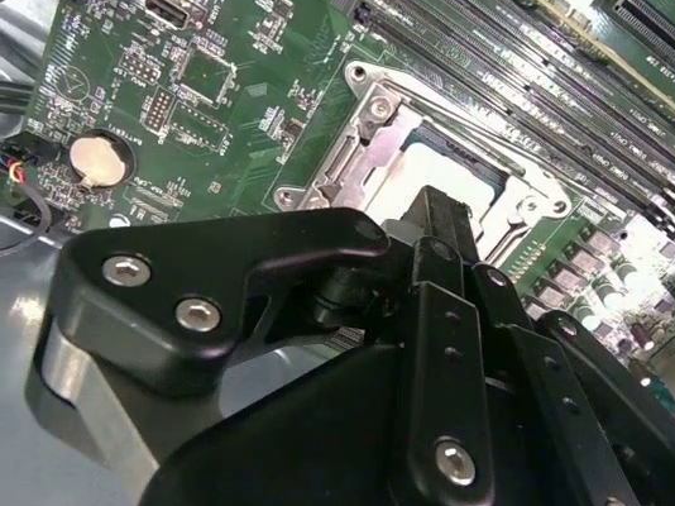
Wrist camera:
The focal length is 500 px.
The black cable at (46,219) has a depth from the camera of 7.4in.
